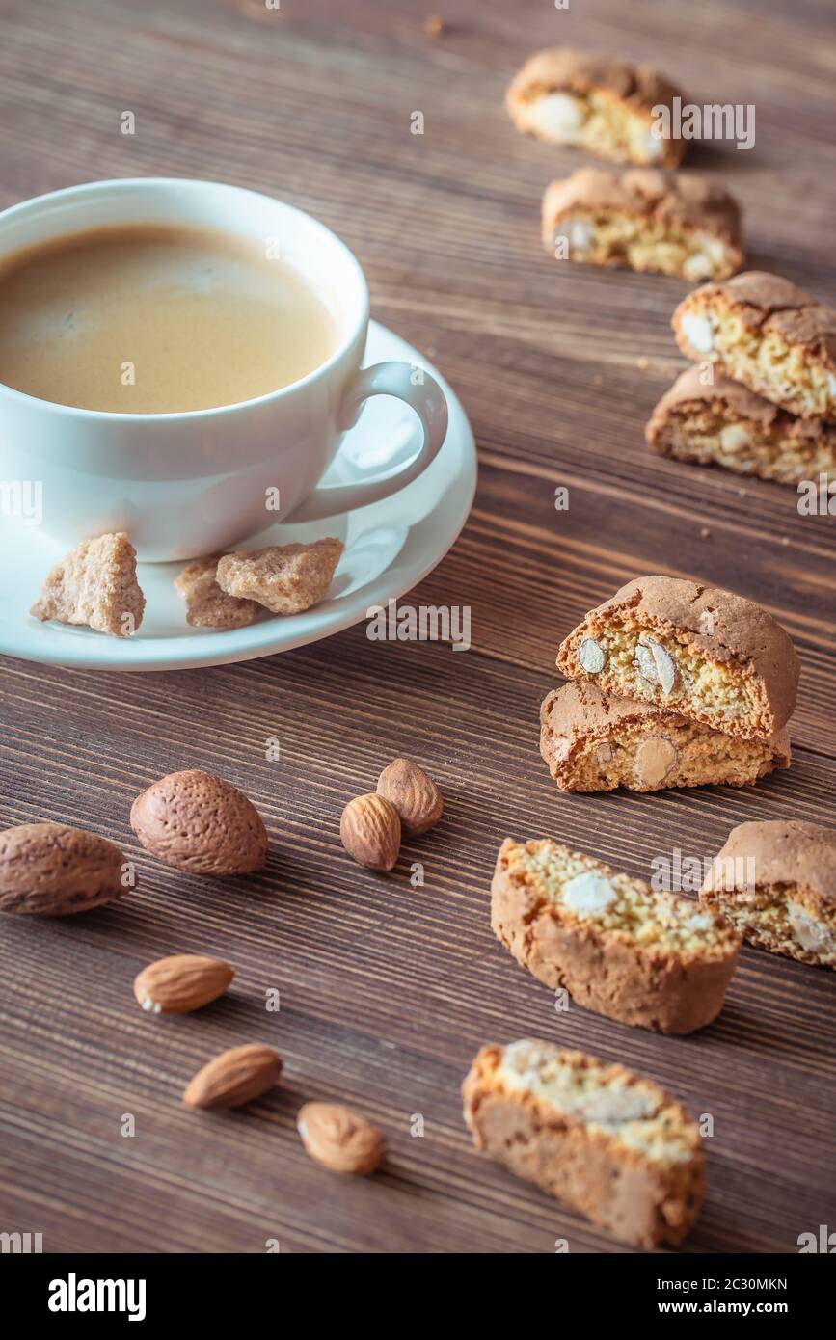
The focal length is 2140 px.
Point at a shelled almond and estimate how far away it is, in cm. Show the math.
Pixel: (181, 983)
Edge pixels: (134, 993), (233, 972)
Size in the image = sqrt((233 - 134)^2 + (993 - 972)^2) = 101 px
Real size: about 2.2 cm
Depth = focal length * real size / size in the image = 2140 * 2.2 / 101 = 46.6 cm
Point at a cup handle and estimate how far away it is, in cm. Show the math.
Pixel: (396, 473)
Edge pixels: (317, 521), (427, 373)
Size in the image = sqrt((427 - 317)^2 + (521 - 373)^2) = 184 px
Real size: about 4.6 cm
Depth = focal length * real size / size in the image = 2140 * 4.6 / 184 = 53.5 cm
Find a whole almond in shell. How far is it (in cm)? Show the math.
Pixel: (200, 824)
Edge pixels: (134, 800), (265, 849)
Size in the image = sqrt((265 - 134)^2 + (849 - 800)^2) = 140 px
Real size: about 3.2 cm
Depth = focal length * real size / size in the image = 2140 * 3.2 / 140 = 48.9 cm
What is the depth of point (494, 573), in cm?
57.9
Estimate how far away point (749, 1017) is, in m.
0.47
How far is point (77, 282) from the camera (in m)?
0.55
